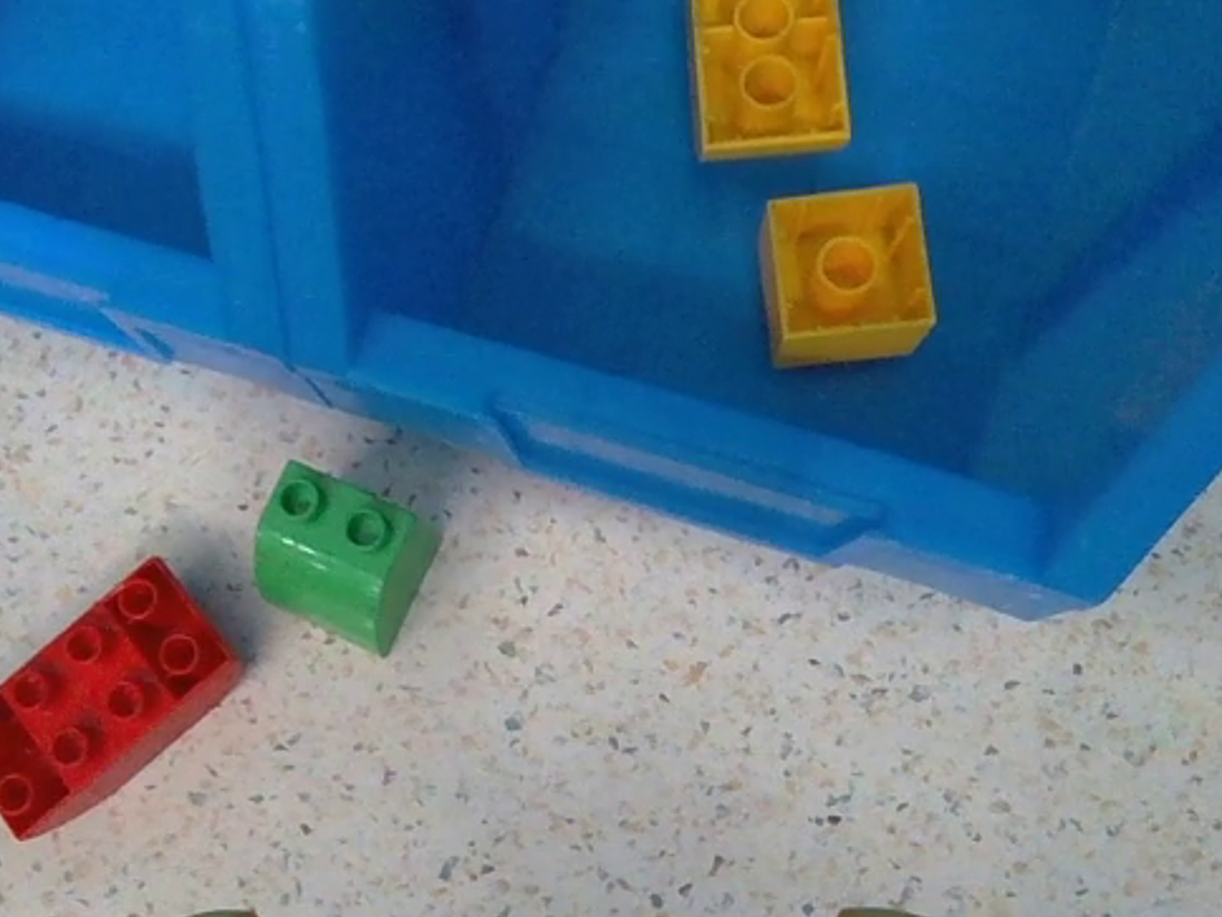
### Compared with 2 cm, is the green brick located at (x=339, y=557) narrower?
[a] Yes
[b] No
[b] No

### In the wrist camera image, does the yellow brick located at (x=844, y=261) need to be moved right or left to be at the blue tray located at (x=417, y=203)?
[a] right
[b] left
[b] left

### Left or right: which way does the red rectangular plastic brick located at (x=142, y=665) travel to reach the blue tray located at (x=417, y=203) in this shot?
[a] left
[b] right
[b] right

### Express, in the camera's frame, the shift needed to bring the red rectangular plastic brick located at (x=142, y=665) to the location of the green brick located at (x=339, y=557): left/right, up/down, forward/back.
[a] 4.7 cm to the right, 2.4 cm down, 1.3 cm back
[b] 4.7 cm to the left, 2.4 cm down, 1.3 cm back
[c] 4.7 cm to the left, 2.4 cm up, 1.3 cm back
[d] 4.7 cm to the right, 2.4 cm up, 1.3 cm back
[d] 4.7 cm to the right, 2.4 cm up, 1.3 cm back

